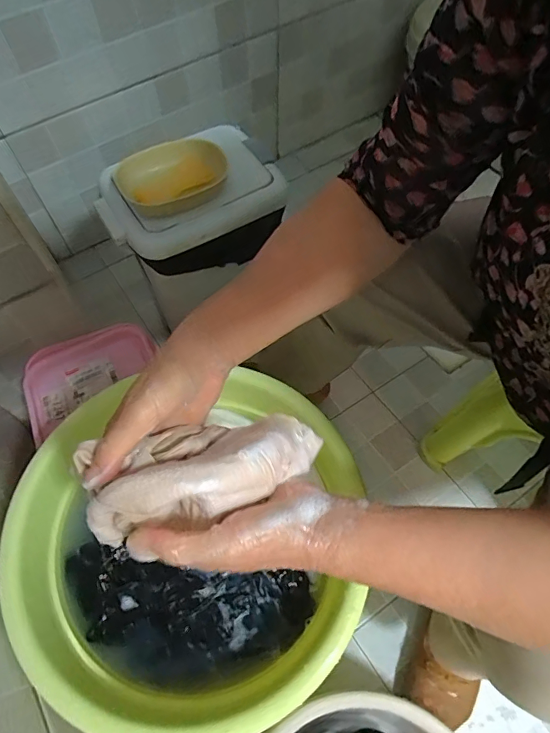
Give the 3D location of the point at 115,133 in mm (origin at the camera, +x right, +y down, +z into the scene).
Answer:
(-331, -476, 900)

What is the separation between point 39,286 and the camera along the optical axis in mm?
595

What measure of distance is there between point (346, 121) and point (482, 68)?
1146mm

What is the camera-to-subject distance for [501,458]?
2.569 feet

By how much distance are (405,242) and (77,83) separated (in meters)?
0.739

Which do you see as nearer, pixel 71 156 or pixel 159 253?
pixel 159 253

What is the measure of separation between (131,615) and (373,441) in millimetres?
523

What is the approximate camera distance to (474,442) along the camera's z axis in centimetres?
67.4

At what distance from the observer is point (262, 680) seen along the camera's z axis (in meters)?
0.390

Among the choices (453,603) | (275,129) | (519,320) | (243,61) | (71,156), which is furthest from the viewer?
(275,129)

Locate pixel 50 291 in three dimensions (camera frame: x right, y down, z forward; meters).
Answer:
(-0.326, -0.106, 0.613)

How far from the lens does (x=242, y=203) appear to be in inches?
24.55

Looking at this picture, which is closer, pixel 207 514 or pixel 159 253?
pixel 207 514

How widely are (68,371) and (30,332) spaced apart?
8.2cm

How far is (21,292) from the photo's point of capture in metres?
0.586

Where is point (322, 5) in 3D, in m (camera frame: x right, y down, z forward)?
(0.104, -0.800, 1.008)

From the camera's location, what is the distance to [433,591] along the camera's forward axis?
247 millimetres

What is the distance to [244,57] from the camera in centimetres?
95.7

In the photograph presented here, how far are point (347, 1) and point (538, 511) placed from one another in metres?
1.199

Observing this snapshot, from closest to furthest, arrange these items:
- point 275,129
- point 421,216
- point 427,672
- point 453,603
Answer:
point 453,603
point 421,216
point 427,672
point 275,129

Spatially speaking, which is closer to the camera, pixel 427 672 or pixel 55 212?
pixel 427 672

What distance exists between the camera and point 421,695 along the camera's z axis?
0.563 m

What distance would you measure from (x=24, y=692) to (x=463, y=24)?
57.0 centimetres
